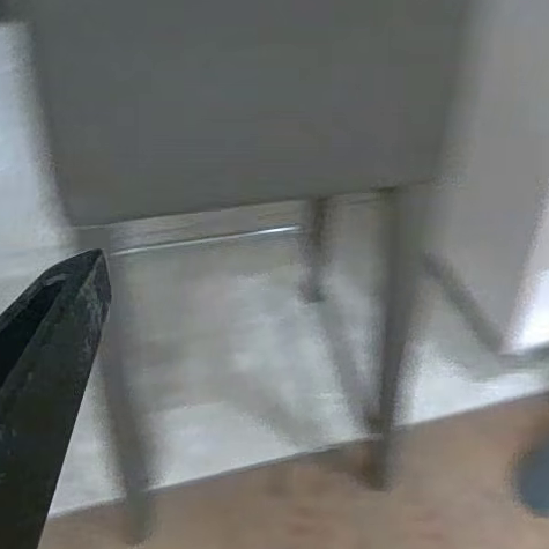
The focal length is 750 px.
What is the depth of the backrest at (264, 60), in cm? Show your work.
Actual span ≈ 34.4 cm
Opposite edges: (34, 64), (459, 58)
Span in pixels = sqrt((459 - 34)^2 + (64 - 58)^2) = 425 px
Distance = focal length * actual span / span in pixels = 750 * 34.4 / 425 = 60.7 cm
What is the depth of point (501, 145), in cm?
107.4
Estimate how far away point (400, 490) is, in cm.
108.4
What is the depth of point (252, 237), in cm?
149.7
